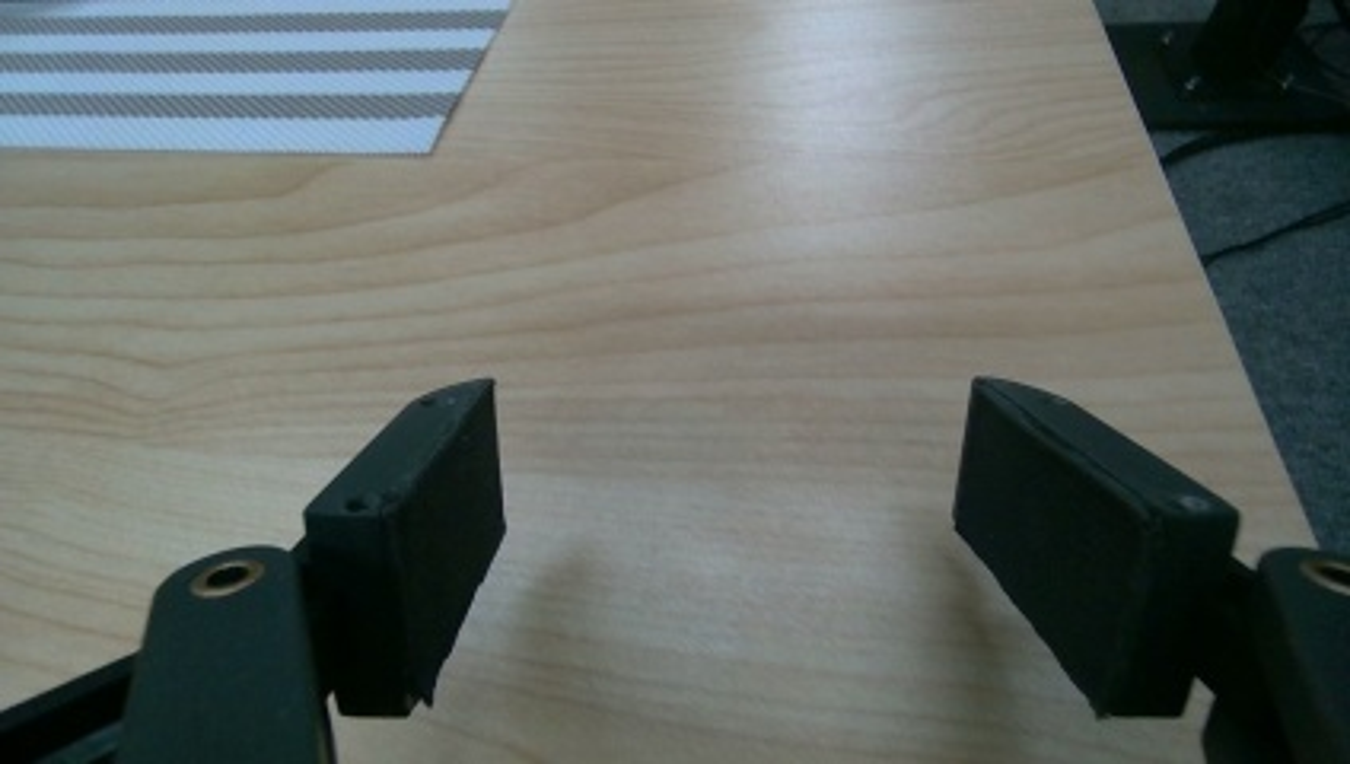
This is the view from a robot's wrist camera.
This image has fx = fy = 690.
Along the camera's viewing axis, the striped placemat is 219 millimeters out.
